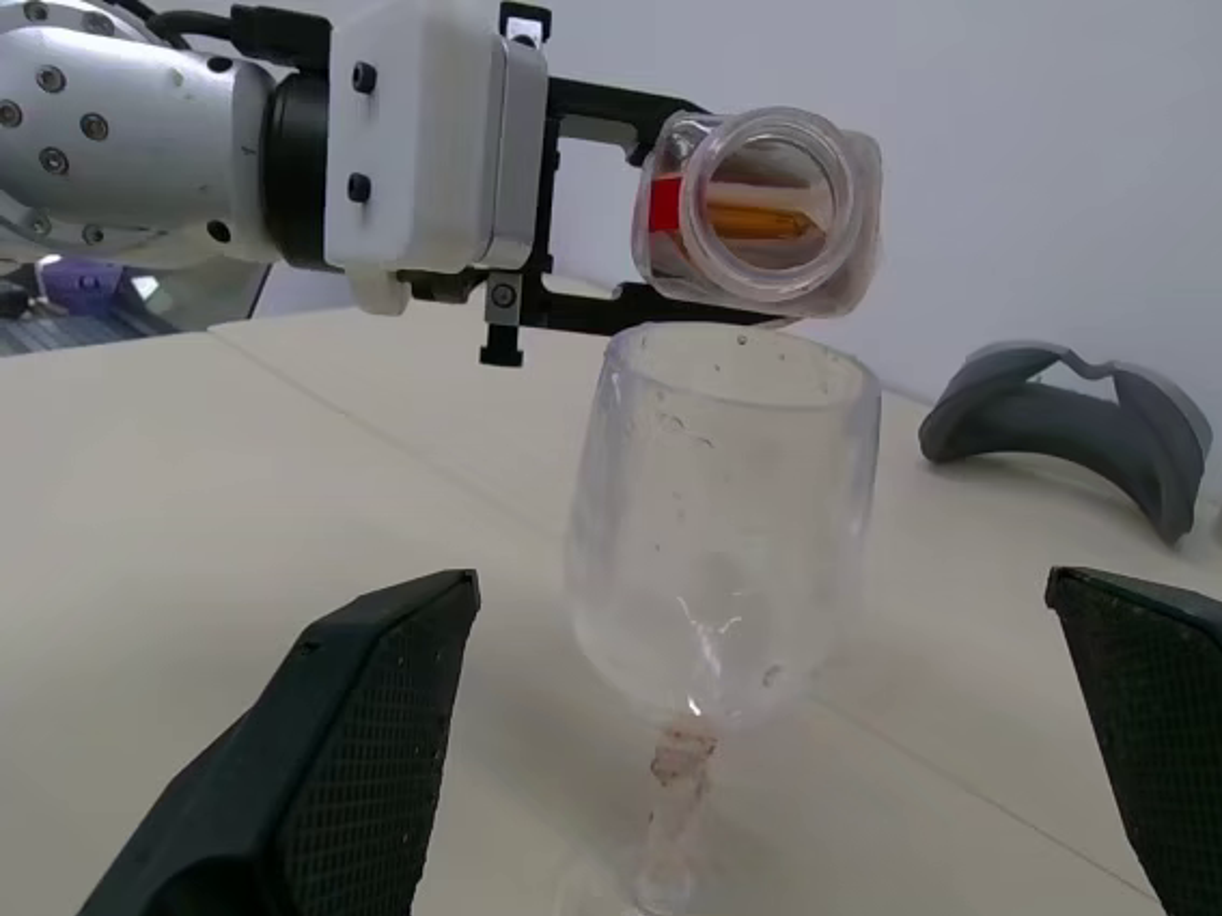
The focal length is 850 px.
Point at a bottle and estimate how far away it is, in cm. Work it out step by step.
Pixel: (759, 203)
Edges: (641, 188), (877, 227)
Span in pixels = √((877 - 641)² + (227 - 188)²) = 239 px
Physical span ≈ 5.5 cm
Distance = focal length · physical span / span in pixels = 850 · 5.5 / 239 = 19.6 cm
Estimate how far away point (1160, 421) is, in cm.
50.9
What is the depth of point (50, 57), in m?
0.189
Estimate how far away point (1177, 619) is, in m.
0.079
